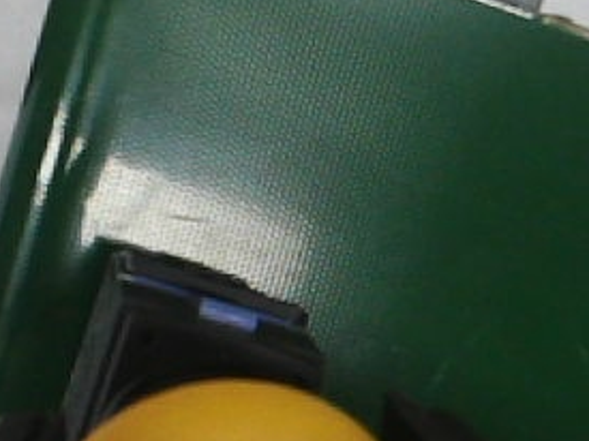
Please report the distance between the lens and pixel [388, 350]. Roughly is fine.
7 in
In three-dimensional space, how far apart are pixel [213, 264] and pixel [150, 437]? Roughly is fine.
3 in
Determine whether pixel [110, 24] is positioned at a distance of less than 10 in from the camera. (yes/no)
yes
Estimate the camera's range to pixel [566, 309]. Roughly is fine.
8 in
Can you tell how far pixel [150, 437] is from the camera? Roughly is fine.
4 in
